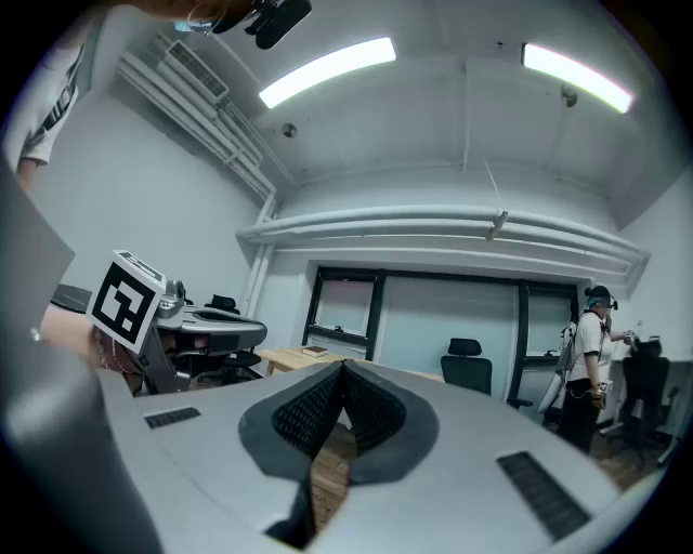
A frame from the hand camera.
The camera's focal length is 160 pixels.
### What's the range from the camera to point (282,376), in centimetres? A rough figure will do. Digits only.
8

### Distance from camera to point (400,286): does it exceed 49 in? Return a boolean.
true

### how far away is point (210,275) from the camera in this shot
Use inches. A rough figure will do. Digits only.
70

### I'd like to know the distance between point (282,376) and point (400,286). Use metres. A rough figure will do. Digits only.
1.89

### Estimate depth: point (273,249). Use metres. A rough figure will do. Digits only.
2.39

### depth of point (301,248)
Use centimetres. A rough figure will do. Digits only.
217

